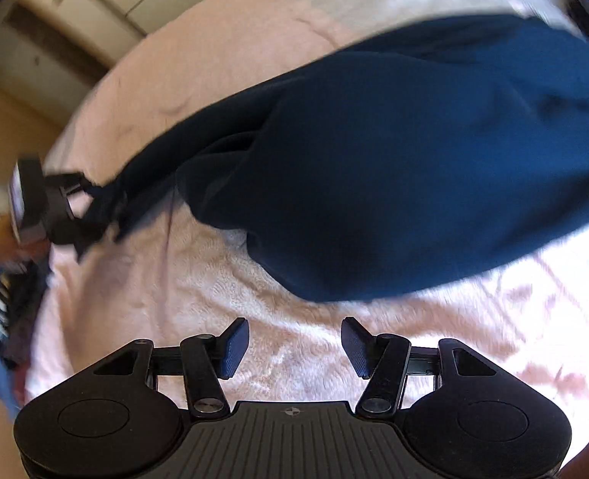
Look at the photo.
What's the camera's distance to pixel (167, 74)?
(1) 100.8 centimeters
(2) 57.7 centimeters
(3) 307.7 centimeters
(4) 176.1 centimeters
(2)

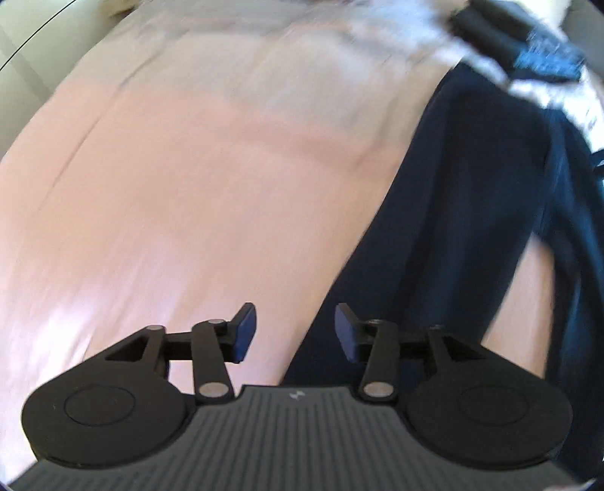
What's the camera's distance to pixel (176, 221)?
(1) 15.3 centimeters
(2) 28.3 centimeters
(2)

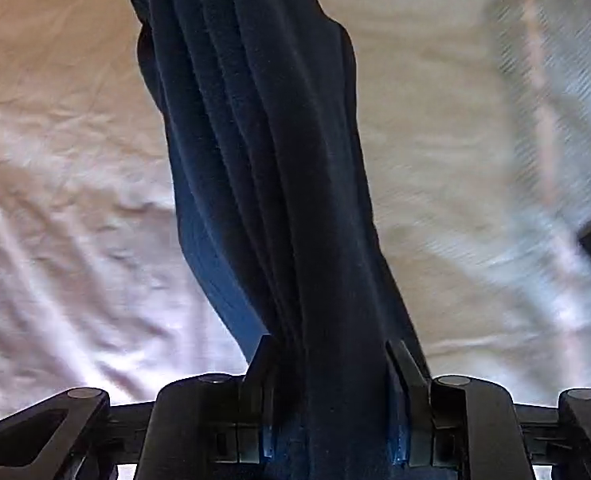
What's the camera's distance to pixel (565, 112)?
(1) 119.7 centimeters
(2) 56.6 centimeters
(2)

